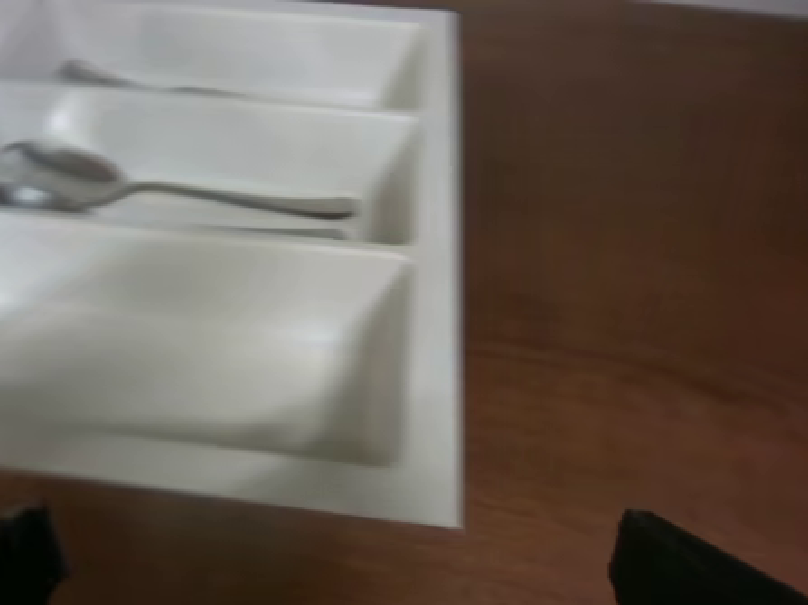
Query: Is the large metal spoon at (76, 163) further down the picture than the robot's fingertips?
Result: no
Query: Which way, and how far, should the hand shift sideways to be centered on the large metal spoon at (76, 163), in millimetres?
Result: left 141 mm
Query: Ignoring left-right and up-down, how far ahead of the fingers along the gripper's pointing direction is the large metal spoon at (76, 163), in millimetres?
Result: approximately 260 mm
